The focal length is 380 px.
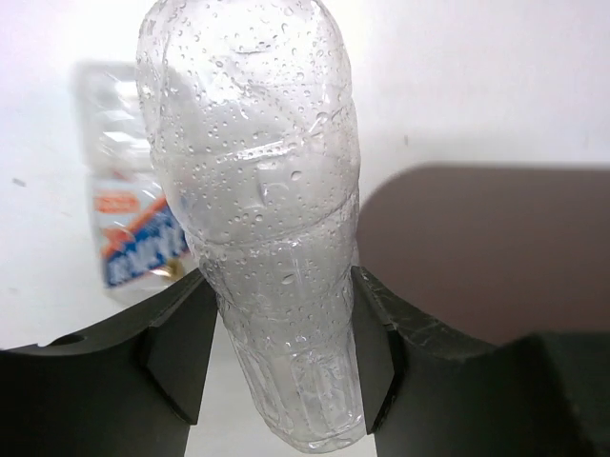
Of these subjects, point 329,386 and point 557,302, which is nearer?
point 329,386

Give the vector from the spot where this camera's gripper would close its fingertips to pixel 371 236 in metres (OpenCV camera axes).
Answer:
(0.071, -0.013, 0.183)

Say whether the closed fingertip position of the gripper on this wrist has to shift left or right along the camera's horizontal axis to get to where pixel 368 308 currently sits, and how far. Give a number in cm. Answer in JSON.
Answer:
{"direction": "right", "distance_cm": 2.6}

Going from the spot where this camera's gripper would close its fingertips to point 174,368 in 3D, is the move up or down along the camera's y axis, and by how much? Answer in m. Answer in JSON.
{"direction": "down", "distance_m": 0.018}

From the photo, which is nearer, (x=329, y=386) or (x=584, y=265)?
(x=329, y=386)

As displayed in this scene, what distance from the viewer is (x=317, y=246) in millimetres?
111

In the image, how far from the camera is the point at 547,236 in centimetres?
36.7

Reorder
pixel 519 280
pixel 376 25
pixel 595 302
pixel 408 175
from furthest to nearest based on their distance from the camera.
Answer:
pixel 595 302, pixel 519 280, pixel 408 175, pixel 376 25

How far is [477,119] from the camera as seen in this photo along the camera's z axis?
0.323 metres

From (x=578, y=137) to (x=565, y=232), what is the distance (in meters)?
0.092

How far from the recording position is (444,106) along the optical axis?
315 mm

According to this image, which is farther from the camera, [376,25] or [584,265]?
[584,265]

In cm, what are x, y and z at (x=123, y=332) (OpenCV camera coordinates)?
(-3.7, 2.1, 7.9)

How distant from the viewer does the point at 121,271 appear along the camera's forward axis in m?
0.238

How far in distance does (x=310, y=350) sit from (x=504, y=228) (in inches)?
11.80

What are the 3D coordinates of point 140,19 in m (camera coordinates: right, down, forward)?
(-0.110, -0.149, 0.259)

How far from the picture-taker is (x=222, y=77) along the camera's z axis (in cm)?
8.9

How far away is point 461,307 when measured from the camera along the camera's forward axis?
14.55 inches

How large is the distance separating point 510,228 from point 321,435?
0.292 meters

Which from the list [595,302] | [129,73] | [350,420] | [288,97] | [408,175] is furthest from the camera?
[595,302]

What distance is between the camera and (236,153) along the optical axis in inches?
3.69

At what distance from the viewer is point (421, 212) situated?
0.336m

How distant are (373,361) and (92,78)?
273 mm

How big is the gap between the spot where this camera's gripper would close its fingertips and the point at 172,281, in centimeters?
12.4

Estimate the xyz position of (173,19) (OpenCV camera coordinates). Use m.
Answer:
(-0.030, -0.052, 0.090)

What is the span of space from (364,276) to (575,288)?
14.96 inches

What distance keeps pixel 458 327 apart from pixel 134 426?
1.192ft
